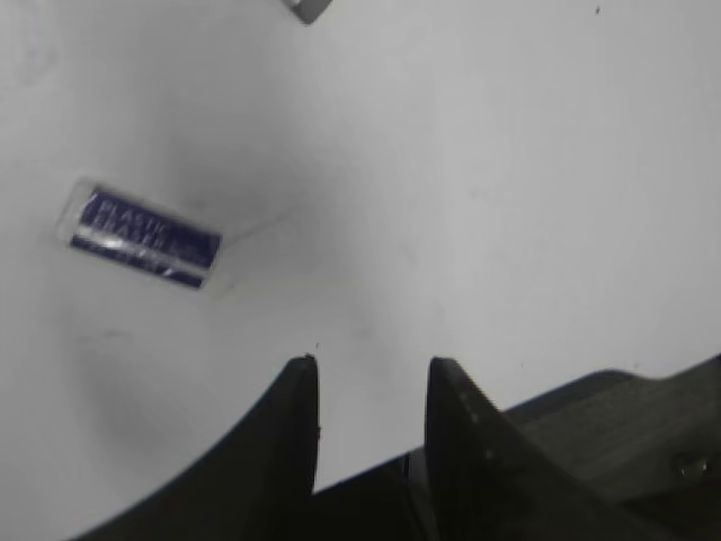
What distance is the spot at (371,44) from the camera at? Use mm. About 204 millimetres.
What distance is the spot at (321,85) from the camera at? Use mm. About 200 millimetres.
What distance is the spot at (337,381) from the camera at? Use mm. About 234 millimetres.
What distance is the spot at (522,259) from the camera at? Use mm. About 257 millimetres.
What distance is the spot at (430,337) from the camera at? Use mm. About 247 millimetres.
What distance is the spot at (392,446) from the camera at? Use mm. About 254 millimetres.
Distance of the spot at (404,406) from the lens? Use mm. It's roughly 252 millimetres from the lens.
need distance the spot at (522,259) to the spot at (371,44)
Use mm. Roughly 119 millimetres in a straight line.
